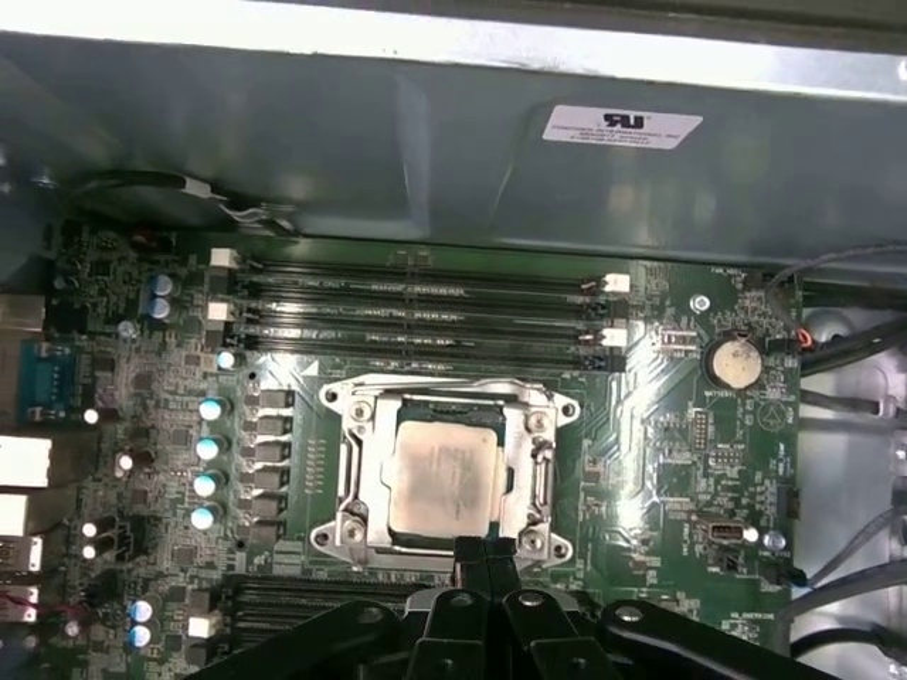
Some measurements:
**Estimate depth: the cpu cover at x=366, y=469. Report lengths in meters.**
Roughly 0.215 m from the viewpoint.

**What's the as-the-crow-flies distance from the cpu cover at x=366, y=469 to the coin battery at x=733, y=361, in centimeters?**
About 15.0 cm, straight-line.

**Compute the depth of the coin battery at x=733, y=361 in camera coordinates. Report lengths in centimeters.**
Roughly 22.2 cm from the viewpoint.

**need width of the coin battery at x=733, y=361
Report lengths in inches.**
Somewhere near 0.9 in.

